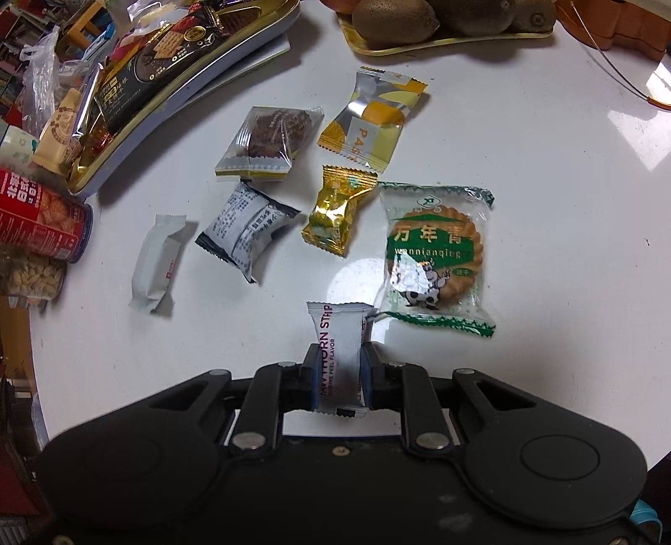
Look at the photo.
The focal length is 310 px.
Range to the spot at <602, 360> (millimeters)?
132 millimeters
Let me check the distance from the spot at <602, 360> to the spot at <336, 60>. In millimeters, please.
295 millimeters
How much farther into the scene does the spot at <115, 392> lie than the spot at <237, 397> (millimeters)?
137 millimeters
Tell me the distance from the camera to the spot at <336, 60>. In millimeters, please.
219 millimeters
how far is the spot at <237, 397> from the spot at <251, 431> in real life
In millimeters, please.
28 millimeters
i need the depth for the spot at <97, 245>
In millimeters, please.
262 millimeters
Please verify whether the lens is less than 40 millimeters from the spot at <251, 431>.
No
